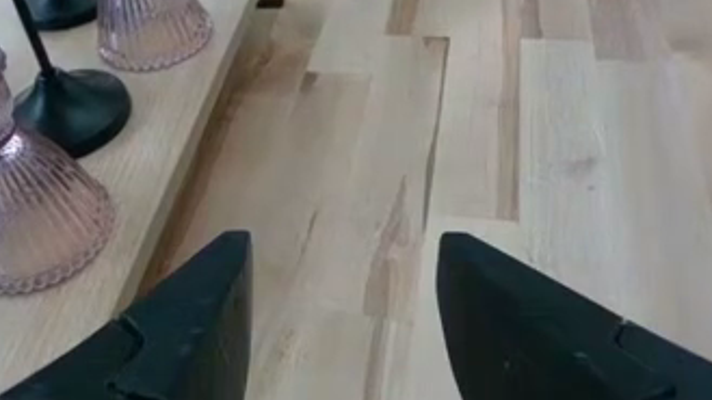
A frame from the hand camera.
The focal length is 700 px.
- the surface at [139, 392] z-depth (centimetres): 6
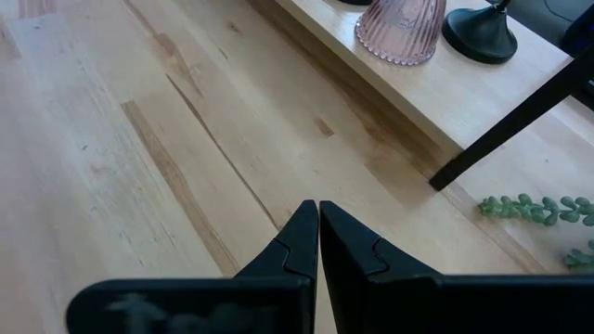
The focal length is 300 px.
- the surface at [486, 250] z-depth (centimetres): 22
